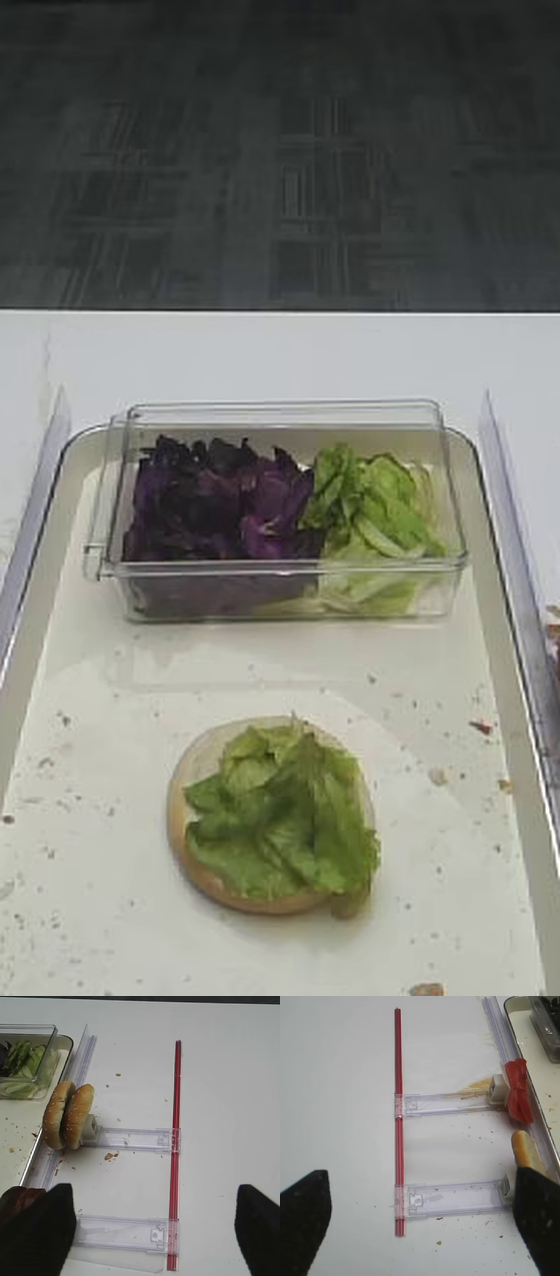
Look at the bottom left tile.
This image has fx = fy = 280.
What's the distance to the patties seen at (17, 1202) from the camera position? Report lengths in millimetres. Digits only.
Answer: 294
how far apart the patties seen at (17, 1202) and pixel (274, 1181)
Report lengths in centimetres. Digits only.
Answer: 30.5
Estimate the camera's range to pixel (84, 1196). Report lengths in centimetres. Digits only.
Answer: 36.7
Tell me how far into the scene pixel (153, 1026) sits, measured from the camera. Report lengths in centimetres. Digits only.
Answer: 57.3
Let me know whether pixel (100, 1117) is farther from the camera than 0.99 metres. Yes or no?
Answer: No
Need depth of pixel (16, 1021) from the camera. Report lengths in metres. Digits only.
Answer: 0.598
